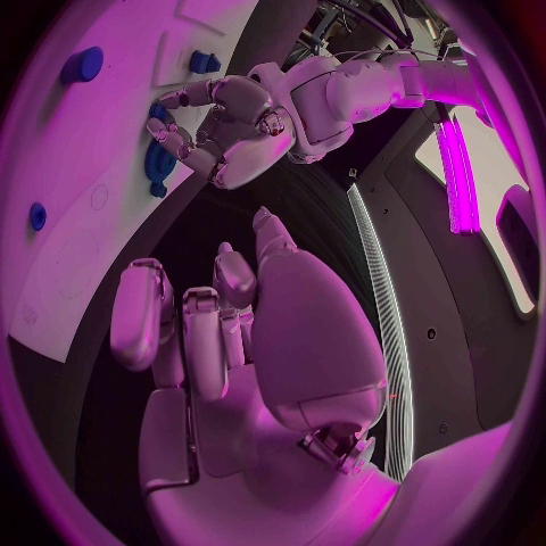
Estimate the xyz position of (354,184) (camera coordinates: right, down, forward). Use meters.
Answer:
(1.724, -1.402, 2.648)

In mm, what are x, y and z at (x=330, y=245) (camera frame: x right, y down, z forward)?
(564, -192, 1342)

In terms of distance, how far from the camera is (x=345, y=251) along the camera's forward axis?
4.915ft

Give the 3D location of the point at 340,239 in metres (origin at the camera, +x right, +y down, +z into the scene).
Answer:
(0.774, -0.275, 1.546)

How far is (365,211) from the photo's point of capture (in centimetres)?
218.3

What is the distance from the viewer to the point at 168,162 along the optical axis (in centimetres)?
16.6

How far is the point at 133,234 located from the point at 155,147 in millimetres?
116

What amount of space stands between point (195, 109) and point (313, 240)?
1115mm

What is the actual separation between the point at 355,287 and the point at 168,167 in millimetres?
1544

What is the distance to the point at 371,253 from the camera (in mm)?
1842

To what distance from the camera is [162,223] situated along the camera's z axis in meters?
0.27

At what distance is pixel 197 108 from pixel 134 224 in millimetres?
176

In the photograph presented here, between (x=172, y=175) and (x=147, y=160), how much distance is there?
0.298 feet

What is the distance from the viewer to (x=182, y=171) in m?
0.25

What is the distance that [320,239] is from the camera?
1267 mm

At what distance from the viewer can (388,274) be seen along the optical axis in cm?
152.3

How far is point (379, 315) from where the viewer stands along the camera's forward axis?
1.44 m
